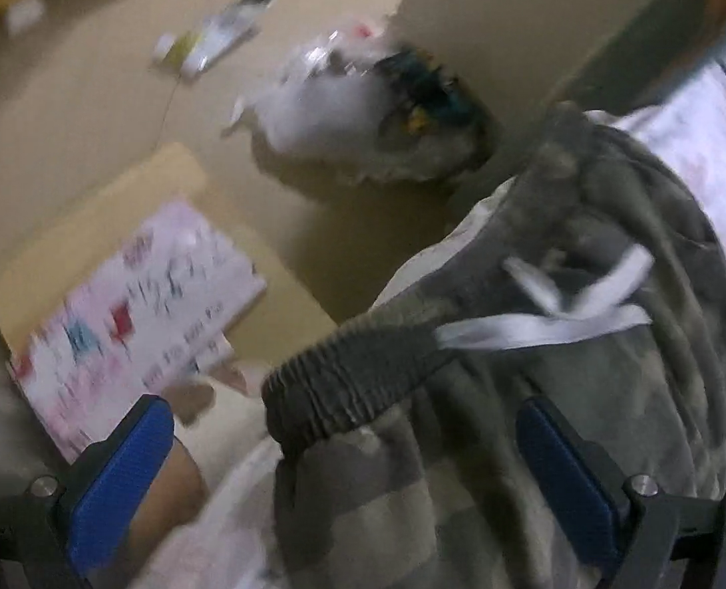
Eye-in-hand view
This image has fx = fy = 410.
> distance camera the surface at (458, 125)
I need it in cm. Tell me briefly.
Looking through the camera, the surface at (458, 125) is about 67.4 centimetres away.
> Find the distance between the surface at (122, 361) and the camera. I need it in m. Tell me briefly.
Measured from the camera, the surface at (122, 361) is 0.401 metres away.
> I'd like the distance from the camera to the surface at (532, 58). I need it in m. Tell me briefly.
Measured from the camera, the surface at (532, 58) is 0.542 metres away.
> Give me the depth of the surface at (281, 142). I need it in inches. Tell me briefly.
From the viewpoint of this photo, the surface at (281, 142) is 25.6 inches away.
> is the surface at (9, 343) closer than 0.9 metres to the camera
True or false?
true
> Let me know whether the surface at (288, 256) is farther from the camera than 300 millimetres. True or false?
true
